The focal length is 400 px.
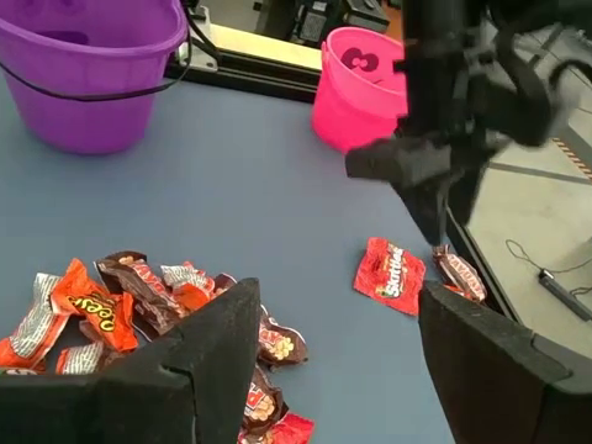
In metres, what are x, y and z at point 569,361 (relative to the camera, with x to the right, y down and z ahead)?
(0.044, 0.022, 0.062)

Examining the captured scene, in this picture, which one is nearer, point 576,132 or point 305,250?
point 305,250

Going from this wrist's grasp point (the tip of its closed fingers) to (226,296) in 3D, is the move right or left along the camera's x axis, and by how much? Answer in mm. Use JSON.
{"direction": "left", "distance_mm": 29}

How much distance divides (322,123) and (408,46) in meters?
0.261

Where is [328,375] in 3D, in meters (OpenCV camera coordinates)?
(0.027, 0.128, 0.330)

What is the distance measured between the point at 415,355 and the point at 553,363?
335 millimetres

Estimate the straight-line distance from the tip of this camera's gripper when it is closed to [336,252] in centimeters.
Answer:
31.7

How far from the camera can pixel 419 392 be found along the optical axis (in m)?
0.348

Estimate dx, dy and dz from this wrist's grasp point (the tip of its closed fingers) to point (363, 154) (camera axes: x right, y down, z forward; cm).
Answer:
(3.2, -6.4, 15.5)

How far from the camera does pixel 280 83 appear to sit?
0.580 meters

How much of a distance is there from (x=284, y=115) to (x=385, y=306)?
304 mm

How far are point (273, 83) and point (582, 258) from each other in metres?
2.307

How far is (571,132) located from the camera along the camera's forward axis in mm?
3397

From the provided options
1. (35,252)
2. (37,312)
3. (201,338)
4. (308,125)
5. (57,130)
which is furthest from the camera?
(308,125)

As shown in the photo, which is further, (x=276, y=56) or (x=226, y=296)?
(x=276, y=56)

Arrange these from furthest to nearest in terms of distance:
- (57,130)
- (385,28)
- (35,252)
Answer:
(385,28) → (57,130) → (35,252)

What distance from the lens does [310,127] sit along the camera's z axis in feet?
1.842

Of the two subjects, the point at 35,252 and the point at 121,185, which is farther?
the point at 121,185

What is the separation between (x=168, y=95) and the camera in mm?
500

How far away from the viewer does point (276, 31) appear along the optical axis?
2.193m

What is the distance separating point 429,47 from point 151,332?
11.14 inches

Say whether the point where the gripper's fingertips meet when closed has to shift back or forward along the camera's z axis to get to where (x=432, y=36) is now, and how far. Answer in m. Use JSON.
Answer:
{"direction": "forward", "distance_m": 0.155}

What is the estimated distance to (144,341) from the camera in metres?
0.298

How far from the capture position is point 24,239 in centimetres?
31.9

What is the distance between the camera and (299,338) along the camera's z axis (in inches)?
12.61

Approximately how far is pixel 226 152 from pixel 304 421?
0.991ft

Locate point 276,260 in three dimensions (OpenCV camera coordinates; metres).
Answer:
(-0.019, 0.038, 0.390)
